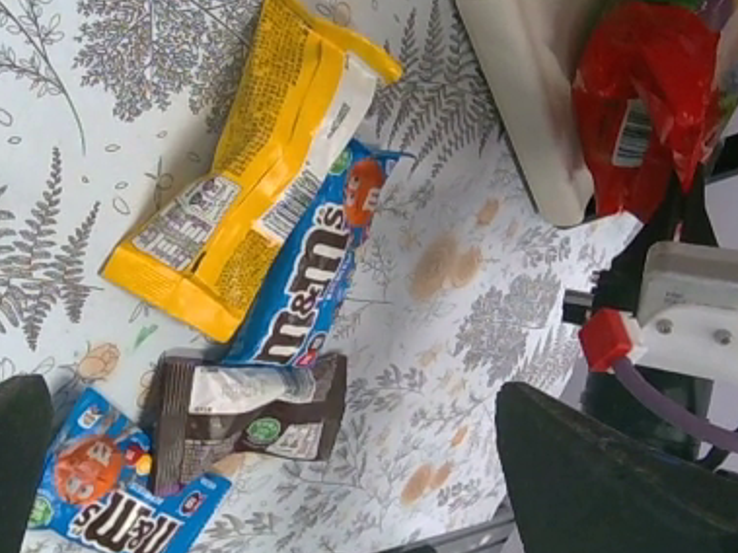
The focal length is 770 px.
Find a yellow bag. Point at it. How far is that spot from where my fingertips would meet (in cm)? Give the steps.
Where the fingertips would meet: at (269, 393), depth ≈ 14.9 cm
Yellow bag: at (199, 259), depth ≈ 30.1 cm
Ahead = object depth - fingertip depth = 30.1 - 14.9 = 15.2 cm
Right of the fingertips ≈ -2.9 cm
Down from the fingertips ≈ -3.4 cm
Distance = √(ahead² + right² + down²) = √(15.2² + (-2.9)² + (-3.4)²) = 15.8 cm
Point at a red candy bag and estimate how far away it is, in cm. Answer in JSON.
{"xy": [670, 65], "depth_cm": 36.1}
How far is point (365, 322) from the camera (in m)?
0.445
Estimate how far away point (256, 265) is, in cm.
32.0
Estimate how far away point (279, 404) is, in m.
0.383
